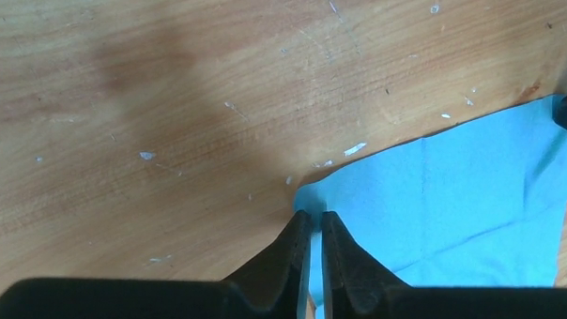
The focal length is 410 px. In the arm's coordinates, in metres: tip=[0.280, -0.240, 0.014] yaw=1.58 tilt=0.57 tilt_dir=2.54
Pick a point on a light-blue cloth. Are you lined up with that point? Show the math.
Light-blue cloth: pixel (447, 204)
Going straight down, the gripper lands at: (312, 210)
Gap right in the image ≈ 0.061 m
Gap up in the image ≈ -0.008 m
Image right, in the arm's axes = (cos(yaw), sin(yaw)) = (cos(1.58), sin(1.58)) = (-0.009, 1.000)
Image up, in the arm's axes = (-sin(yaw), cos(yaw)) = (-1.000, -0.009)
Move = gap right · image right + gap up · image up = 0.061 · (-0.009, 1.000) + (-0.008) · (-1.000, -0.009) = (0.007, 0.061) m
Target = tip + move = (0.280, -0.240) + (0.007, 0.061) = (0.287, -0.179) m
Distance to move = √(0.007² + 0.061²) = 0.061 m
Lined up (within 0.02 m)? 0.061 ≥ 0.02, so no
